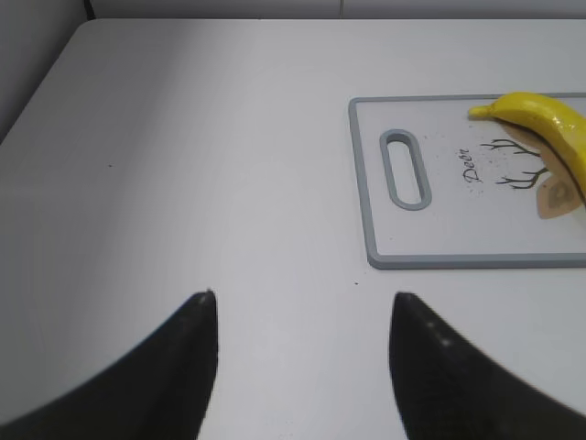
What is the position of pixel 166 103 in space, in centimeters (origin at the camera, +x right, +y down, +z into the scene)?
(-15.3, -12.3, 53.5)

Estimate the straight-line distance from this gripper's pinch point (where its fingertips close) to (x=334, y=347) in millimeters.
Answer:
237

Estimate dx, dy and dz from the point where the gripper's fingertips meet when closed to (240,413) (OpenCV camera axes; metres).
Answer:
(-0.041, 0.111, 0.195)

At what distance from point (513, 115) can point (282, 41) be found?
0.310 metres

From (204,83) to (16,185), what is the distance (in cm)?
23.6

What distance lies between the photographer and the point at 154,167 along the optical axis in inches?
18.44

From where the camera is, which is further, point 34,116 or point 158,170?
point 34,116

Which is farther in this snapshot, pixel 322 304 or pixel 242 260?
pixel 242 260

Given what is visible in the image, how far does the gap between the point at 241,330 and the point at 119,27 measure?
50.5 cm

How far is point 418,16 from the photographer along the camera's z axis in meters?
0.657

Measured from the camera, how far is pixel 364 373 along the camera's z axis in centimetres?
33.1

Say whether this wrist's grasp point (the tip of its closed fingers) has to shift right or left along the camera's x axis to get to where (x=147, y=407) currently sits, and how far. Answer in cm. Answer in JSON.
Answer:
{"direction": "left", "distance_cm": 2.5}

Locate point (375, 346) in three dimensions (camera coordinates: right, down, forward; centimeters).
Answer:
(6.1, 10.6, 34.3)

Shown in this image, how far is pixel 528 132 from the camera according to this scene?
48.0 cm

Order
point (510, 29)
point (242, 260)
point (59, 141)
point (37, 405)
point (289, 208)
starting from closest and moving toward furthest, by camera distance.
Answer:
point (37, 405), point (242, 260), point (289, 208), point (59, 141), point (510, 29)

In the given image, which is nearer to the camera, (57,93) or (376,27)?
(57,93)

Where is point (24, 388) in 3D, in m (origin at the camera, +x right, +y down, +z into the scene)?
(-0.197, 0.131, 0.329)

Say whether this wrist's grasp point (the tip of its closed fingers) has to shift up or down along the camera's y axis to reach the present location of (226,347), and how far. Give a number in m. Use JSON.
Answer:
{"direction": "down", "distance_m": 0.075}

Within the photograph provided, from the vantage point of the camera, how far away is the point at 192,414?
9.7 centimetres

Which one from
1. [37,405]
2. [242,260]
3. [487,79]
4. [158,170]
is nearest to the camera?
[37,405]

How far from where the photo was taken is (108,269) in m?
0.392

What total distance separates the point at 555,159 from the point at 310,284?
0.283 m

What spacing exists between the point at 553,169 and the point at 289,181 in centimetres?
26.0

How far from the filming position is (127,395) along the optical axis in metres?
0.072

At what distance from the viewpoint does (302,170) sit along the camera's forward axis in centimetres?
46.0

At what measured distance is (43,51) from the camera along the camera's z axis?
59.0 centimetres

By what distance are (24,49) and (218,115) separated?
0.258m
